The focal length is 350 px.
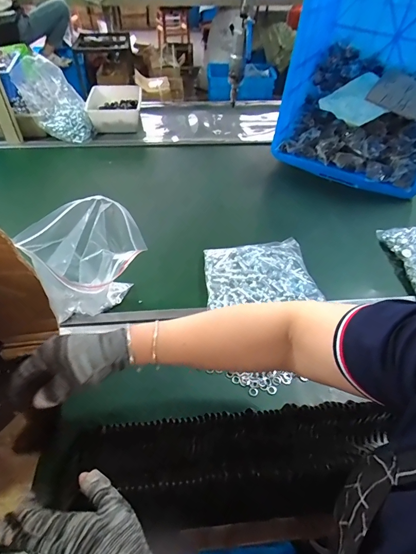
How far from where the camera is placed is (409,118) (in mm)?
869

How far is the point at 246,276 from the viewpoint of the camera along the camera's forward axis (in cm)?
62.0

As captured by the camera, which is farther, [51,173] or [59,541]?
[51,173]

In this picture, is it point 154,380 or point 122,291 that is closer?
point 154,380

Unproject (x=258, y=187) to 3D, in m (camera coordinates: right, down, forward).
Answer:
(0.132, -0.232, 0.897)

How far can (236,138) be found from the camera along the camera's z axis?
1.090 meters

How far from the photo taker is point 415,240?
714mm

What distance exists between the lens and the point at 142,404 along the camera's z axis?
1.562ft

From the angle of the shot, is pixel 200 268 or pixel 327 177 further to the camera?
pixel 327 177

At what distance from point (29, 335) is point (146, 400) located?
0.698ft

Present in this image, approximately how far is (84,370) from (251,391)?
0.810 feet

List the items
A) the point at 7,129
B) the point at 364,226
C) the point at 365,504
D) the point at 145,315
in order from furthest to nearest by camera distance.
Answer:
the point at 7,129
the point at 364,226
the point at 145,315
the point at 365,504

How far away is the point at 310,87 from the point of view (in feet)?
3.073

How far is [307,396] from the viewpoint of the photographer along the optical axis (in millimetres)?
504

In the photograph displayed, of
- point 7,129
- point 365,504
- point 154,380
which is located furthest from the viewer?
point 7,129

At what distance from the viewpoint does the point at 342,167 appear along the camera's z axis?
2.934ft

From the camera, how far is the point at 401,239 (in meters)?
0.720

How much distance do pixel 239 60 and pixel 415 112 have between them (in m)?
0.462

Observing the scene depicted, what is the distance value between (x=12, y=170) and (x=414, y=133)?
1108mm

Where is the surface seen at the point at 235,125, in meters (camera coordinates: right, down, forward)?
(0.086, -0.471, 1.077)

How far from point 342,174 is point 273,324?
26.19 inches

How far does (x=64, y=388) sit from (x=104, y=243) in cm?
18.8

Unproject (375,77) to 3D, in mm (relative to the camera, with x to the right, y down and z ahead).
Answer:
(451, -537, 934)
